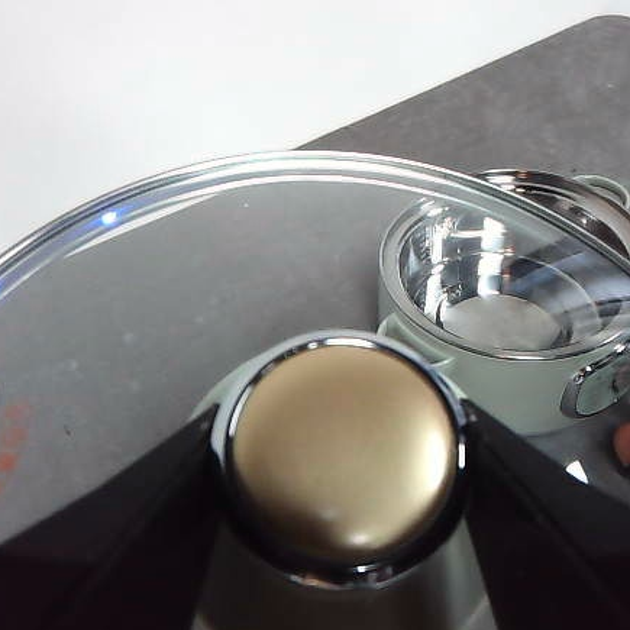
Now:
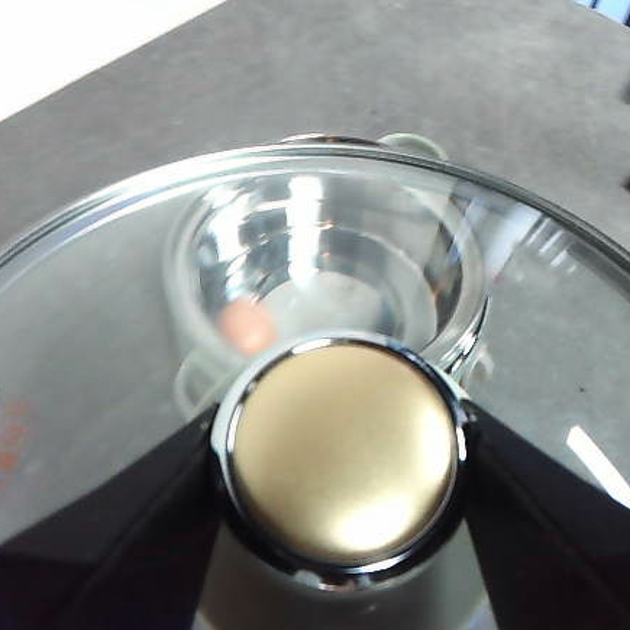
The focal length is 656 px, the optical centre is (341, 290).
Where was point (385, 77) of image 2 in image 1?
[589, 143]
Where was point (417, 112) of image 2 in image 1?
[616, 173]
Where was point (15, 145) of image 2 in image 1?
hidden
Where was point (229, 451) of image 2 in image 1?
moved
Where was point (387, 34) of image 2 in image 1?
[596, 108]
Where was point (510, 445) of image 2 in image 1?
on the gripper
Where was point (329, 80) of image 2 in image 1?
[536, 143]
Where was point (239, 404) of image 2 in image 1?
moved
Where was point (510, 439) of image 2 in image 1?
on the gripper
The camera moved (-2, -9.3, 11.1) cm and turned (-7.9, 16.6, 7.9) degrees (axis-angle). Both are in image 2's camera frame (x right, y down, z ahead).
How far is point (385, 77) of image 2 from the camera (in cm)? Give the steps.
Same point in image 1: (589, 143)
Lens distortion: small
Corrected for the turn = (589, 143) rotated by (7.9, -16.6, -7.9) degrees = (367, 36)
Disparity in y = 36 - 77 = -41 px
Pixels from centre = 36 - 290 = -254 px
Depth = (focal length * move down - pixels from centre * move ahead) / disparity = (656 * (-9.3) - (-254) * 11.1) / (-41) = (-6100.8 - (-2819.4)) / (-41) = -3281.4 / (-41) = 80.0 cm
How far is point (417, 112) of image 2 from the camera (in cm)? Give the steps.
Same point in image 1: (616, 173)
Lens distortion: small
Corrected for the turn = (616, 173) rotated by (7.9, -16.6, -7.9) degrees = (394, 65)
Disparity in y = 65 - 112 = -47 px
Pixels from centre = 65 - 290 = -225 px
Depth = (focal length * move down - pixels from centre * move ahead) / disparity = (656 * (-9.3) - (-225) * 11.1) / (-47) = (-6100.8 - (-2497.5)) / (-47) = -3603.3 / (-47) = 76.7 cm
